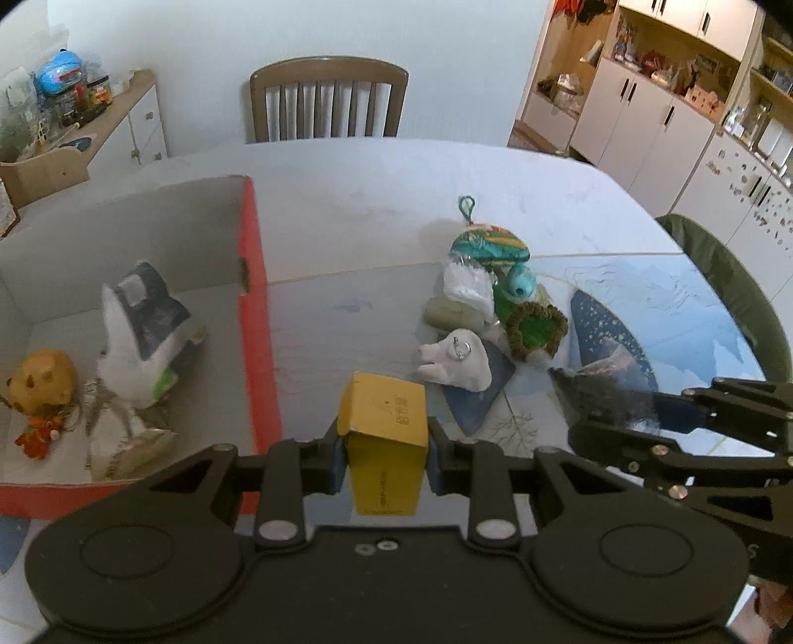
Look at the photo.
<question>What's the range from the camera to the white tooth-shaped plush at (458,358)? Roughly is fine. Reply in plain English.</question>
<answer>Maybe 269 mm.</answer>
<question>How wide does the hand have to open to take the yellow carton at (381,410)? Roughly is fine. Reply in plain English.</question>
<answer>27 mm wide.</answer>
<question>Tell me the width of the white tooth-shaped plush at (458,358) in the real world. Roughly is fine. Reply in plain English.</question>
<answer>About 54 mm, judging by the image.</answer>
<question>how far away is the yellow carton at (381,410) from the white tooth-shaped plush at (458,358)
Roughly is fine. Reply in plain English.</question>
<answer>153 mm</answer>
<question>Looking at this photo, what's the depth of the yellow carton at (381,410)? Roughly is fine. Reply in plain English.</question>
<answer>Maybe 126 mm.</answer>
